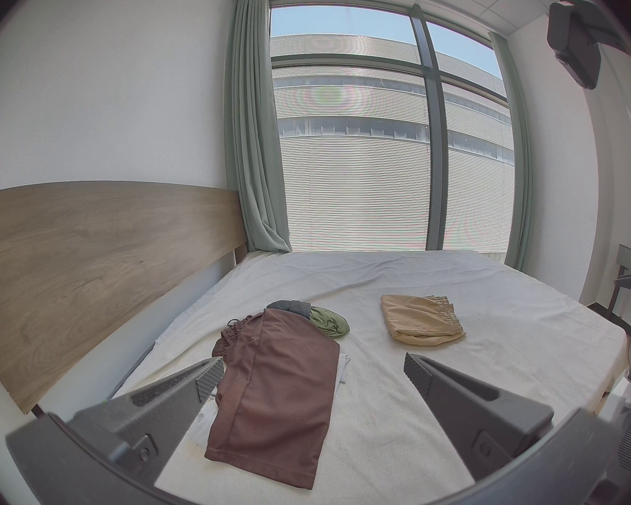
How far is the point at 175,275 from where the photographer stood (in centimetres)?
61.4

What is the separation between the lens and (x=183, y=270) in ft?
2.196

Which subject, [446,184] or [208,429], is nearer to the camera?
[208,429]

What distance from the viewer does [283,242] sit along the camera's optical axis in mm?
1406

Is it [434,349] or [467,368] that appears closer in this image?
[467,368]

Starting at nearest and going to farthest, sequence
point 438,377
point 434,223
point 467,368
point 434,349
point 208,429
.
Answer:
point 438,377, point 208,429, point 467,368, point 434,349, point 434,223

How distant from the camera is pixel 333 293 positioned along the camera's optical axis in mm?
777

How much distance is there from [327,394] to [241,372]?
0.587ft

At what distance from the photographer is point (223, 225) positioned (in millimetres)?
1063

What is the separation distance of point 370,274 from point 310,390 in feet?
2.427

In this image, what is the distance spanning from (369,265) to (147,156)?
1.191 meters

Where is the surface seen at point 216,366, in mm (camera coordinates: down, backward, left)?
(56, -80, 49)

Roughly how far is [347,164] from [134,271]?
57.61 inches

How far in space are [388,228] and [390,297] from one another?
102.5cm

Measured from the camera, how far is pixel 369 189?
148.2cm

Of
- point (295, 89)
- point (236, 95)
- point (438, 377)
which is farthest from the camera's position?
point (295, 89)

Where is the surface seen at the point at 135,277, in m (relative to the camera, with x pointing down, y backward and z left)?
(0.066, -0.427, 0.526)

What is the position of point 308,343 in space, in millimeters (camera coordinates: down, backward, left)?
(223, -444, 17)

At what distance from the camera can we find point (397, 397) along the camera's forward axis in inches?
12.51

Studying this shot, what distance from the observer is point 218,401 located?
0.843 ft

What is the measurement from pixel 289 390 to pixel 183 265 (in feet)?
2.099

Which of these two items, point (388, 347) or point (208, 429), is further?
point (388, 347)

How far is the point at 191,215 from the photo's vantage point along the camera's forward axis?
753 millimetres
